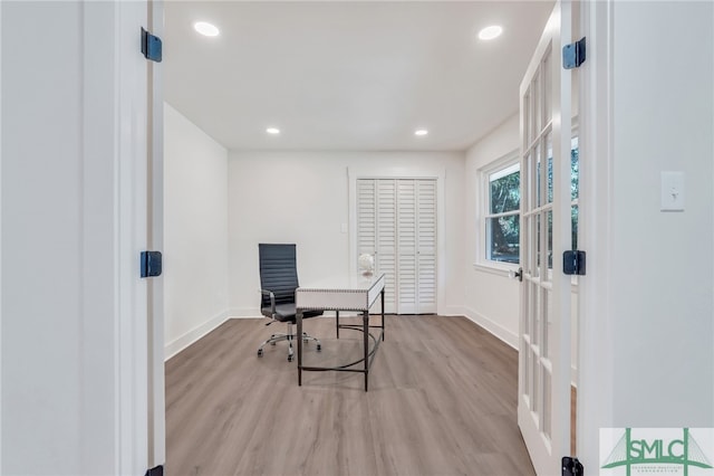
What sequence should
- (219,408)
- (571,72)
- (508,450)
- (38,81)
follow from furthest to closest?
1. (219,408)
2. (508,450)
3. (571,72)
4. (38,81)

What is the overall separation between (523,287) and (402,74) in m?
1.78

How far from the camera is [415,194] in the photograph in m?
4.57

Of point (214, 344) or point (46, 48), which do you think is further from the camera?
point (214, 344)

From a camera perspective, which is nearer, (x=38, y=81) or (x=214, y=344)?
(x=38, y=81)

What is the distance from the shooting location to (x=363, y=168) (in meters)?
4.52

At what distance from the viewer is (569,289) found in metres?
1.09

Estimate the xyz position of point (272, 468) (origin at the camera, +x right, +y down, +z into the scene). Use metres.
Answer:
(-0.42, 1.14, 1.52)

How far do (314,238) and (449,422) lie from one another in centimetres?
311

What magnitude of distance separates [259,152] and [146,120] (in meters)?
3.60

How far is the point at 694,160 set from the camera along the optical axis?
915mm

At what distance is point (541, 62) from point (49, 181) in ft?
6.45

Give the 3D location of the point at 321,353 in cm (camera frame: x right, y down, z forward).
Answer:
(-35, 115, 305)

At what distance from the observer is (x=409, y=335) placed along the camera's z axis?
3639 mm

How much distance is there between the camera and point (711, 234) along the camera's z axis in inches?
36.0

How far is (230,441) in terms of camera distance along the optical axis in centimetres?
172

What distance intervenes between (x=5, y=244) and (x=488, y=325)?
4.14 meters

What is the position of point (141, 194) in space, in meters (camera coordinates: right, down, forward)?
(-0.68, -0.14, 0.97)

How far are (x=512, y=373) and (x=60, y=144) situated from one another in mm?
3103

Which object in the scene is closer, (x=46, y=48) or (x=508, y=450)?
(x=46, y=48)

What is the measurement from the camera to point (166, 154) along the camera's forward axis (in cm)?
293

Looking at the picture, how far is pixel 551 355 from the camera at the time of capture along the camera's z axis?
1183 mm

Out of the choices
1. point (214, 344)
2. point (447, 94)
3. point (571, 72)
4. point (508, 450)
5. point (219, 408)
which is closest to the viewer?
point (571, 72)
